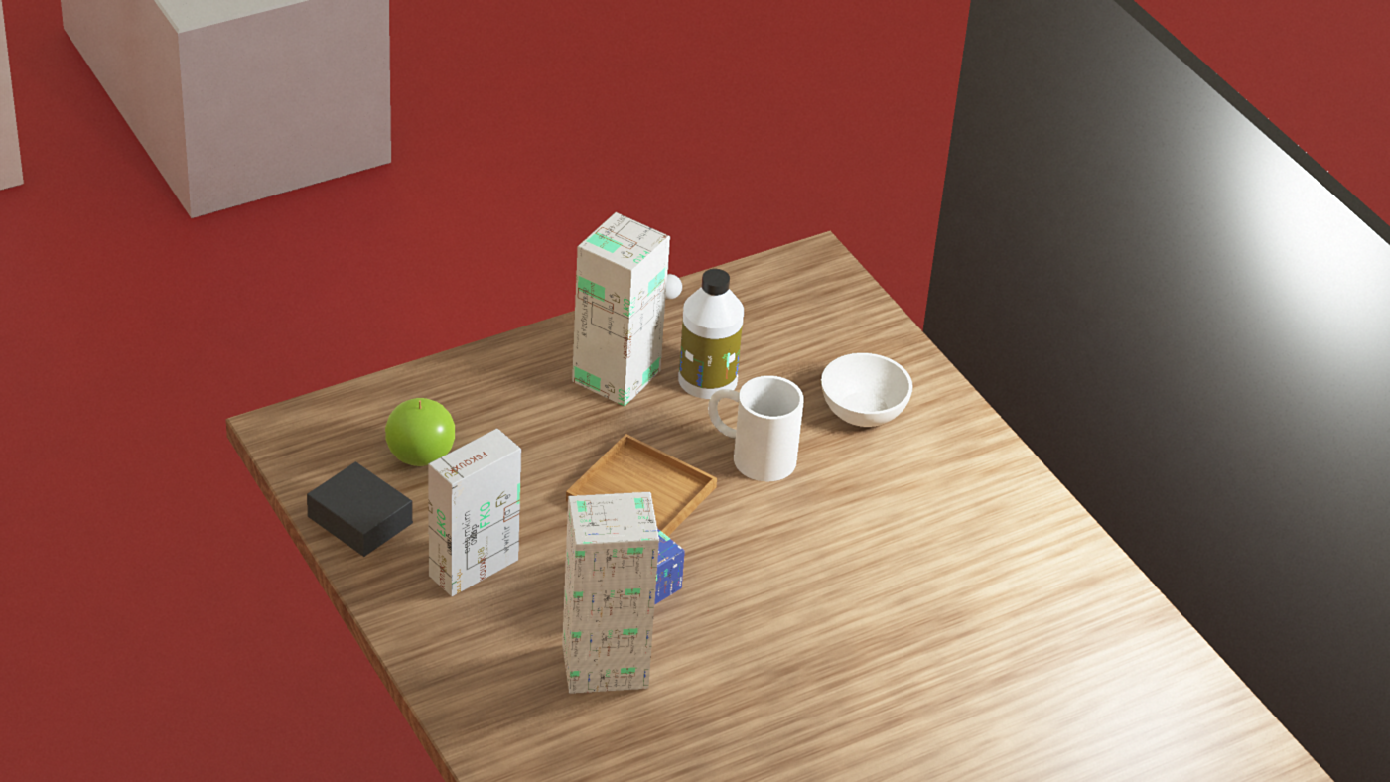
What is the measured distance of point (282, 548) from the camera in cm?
423.3

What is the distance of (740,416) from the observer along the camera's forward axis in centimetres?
307.0

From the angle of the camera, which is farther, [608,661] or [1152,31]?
[1152,31]

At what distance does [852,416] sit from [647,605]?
448 mm

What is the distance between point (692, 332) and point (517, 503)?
1.065 ft

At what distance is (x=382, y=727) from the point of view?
3.986 m

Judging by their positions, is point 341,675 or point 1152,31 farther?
point 341,675

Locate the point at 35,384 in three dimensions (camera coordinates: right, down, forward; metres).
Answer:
(-1.015, -0.010, 4.465)

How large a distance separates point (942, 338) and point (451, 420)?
2.596 ft

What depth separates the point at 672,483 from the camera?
3.087 meters

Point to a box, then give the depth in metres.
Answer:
(620, 308), 3.093 metres

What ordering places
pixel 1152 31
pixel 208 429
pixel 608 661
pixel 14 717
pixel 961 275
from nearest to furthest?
pixel 608 661 → pixel 1152 31 → pixel 961 275 → pixel 14 717 → pixel 208 429

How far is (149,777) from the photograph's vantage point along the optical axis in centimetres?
389.6

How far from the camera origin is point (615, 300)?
10.139 ft

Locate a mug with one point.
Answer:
[764,427]

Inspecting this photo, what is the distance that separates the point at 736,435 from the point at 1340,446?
630mm

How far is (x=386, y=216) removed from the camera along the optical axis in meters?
4.824

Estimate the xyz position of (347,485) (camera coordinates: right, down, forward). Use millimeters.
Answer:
(-360, 98, 3011)

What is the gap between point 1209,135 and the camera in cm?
299.0
